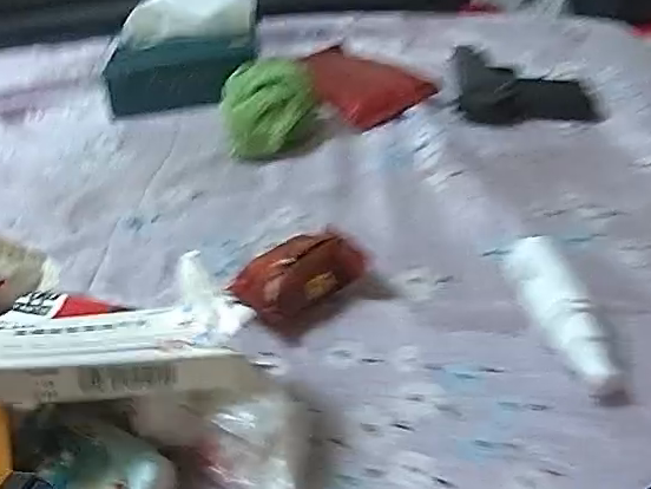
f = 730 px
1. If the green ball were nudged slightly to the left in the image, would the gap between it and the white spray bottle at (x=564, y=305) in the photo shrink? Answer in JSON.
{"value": "no"}
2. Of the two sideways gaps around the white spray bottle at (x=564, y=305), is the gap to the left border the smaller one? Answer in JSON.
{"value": "no"}
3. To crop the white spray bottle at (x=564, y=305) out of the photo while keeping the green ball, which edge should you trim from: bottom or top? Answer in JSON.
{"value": "bottom"}
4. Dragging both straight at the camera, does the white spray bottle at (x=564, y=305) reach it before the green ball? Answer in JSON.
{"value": "yes"}
